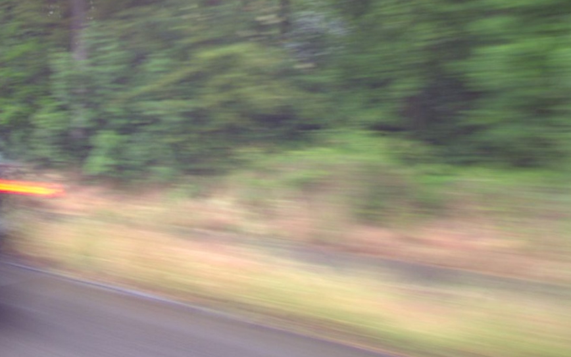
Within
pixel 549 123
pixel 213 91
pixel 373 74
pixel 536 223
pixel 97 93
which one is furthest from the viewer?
pixel 373 74

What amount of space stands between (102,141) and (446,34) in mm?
7692

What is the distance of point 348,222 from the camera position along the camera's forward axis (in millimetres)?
9561

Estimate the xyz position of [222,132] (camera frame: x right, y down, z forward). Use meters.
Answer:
(-1.30, -0.92, 13.72)

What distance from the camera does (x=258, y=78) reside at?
12916mm

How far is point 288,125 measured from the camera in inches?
648

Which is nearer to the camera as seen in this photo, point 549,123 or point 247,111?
point 549,123

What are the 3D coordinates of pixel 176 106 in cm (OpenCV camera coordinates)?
(-215, -138, 1293)

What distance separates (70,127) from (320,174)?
7054 millimetres

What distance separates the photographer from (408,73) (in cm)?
1479

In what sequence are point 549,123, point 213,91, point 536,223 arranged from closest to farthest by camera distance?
point 536,223 → point 549,123 → point 213,91

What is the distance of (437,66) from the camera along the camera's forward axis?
1478cm

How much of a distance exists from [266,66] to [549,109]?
5.03 meters

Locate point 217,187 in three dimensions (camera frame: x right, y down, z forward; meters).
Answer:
(-1.39, 0.18, 13.53)

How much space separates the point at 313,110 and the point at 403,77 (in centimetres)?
212

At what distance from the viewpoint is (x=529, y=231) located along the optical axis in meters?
10.7

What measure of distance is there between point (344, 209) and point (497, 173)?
303cm

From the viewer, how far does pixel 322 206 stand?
10.3 meters

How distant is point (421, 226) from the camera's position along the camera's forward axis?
10538mm

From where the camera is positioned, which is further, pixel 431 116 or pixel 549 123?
pixel 431 116

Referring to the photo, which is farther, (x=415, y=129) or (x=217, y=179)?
(x=415, y=129)

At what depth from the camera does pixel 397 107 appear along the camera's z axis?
1437cm

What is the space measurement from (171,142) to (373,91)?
15.2ft
